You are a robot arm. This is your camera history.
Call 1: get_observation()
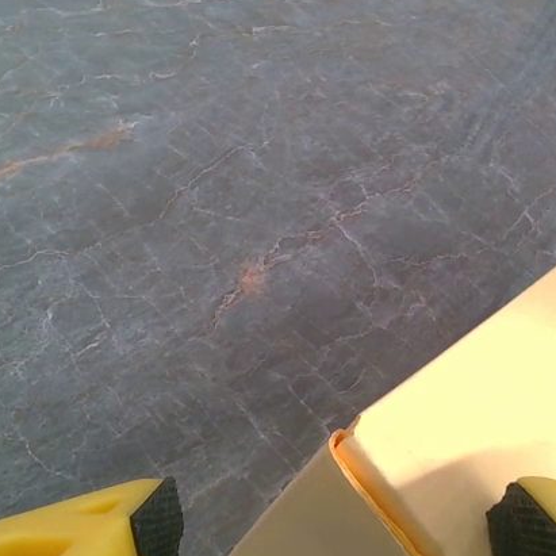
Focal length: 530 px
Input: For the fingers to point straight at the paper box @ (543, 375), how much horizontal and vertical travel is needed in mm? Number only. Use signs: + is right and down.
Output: [46, -6]
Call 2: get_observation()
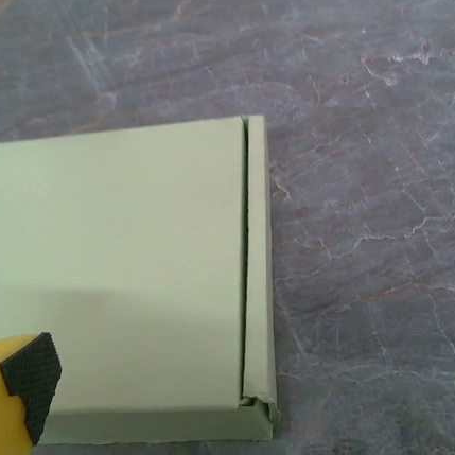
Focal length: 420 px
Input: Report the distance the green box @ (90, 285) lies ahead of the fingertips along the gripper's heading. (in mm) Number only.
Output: 32
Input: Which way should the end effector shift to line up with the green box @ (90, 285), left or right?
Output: left
